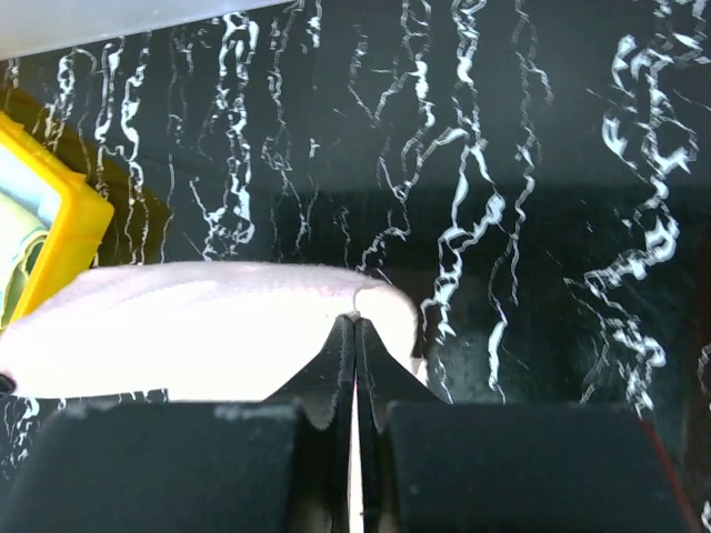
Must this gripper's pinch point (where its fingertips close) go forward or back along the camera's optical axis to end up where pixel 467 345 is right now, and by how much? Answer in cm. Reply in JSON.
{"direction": "forward", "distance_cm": 17.3}

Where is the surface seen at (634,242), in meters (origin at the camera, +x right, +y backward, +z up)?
(0.180, -0.283, 0.019)

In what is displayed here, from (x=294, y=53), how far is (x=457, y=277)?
0.786 ft

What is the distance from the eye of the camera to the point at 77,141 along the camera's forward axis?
48.0 centimetres

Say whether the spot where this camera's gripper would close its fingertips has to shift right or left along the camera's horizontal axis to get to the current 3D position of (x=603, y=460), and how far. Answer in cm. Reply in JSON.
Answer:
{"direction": "right", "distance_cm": 2.0}

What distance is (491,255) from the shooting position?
316 millimetres

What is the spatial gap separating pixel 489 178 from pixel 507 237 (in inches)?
1.78

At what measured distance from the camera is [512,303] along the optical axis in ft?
1.019

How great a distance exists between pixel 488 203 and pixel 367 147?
0.353ft

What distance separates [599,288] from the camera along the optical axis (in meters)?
0.290

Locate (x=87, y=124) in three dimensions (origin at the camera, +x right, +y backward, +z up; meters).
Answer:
(-0.301, -0.474, 0.161)

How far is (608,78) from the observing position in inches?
11.39

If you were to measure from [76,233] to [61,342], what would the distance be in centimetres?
23.5

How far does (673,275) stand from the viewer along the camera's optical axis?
275mm

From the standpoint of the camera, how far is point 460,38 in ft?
1.069

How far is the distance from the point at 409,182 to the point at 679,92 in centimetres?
18.3

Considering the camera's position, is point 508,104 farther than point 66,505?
Yes

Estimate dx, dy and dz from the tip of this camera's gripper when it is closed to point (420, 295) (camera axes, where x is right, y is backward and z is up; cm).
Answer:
(4.8, -18.6, 0.0)

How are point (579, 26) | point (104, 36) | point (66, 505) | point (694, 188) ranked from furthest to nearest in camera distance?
point (104, 36) > point (579, 26) > point (694, 188) > point (66, 505)

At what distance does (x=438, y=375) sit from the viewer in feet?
1.081

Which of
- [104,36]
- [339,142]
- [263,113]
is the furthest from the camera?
[104,36]

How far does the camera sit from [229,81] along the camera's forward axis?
404 mm

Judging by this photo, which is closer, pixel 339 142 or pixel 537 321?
pixel 537 321

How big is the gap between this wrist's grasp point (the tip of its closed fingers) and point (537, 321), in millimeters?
201

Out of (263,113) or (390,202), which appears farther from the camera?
(263,113)

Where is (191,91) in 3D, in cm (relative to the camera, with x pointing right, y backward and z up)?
(-16.4, -42.0, 17.5)

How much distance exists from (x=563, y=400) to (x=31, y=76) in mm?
654
